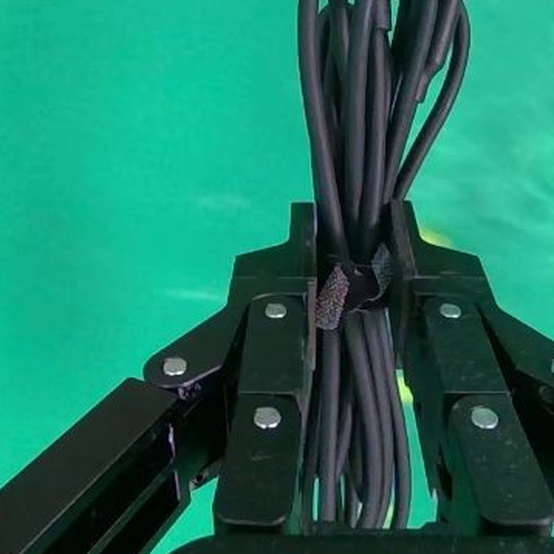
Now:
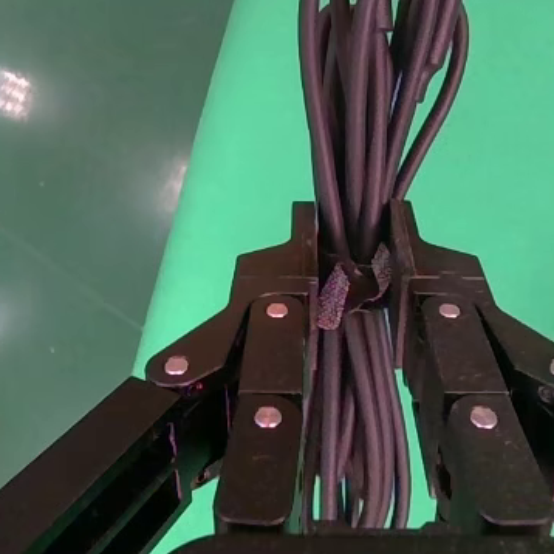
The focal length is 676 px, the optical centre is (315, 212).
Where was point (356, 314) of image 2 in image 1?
moved
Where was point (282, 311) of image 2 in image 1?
on the gripper
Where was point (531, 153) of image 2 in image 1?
[136, 78]
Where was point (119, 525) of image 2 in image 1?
on the gripper
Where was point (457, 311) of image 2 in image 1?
on the gripper
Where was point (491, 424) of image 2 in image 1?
on the gripper
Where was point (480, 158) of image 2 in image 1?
[86, 94]
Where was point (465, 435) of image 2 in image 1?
on the gripper
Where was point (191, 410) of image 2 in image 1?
on the gripper
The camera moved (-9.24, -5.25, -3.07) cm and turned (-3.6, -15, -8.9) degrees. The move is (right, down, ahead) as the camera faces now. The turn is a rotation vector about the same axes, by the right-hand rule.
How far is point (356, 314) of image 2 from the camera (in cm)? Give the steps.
Match in image 1: it moved, so can't triangulate
Depth ≈ 15.7 cm
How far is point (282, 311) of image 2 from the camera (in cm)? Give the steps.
Match in image 1: it moves with the camera, so can't triangulate
Depth ≈ 12.0 cm
